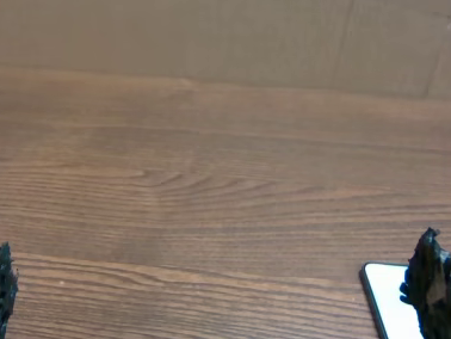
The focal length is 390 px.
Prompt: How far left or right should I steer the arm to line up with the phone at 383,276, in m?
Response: Estimate: 0.141 meters to the right.

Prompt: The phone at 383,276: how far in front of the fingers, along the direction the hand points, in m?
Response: The phone at 383,276: 0.145 meters.

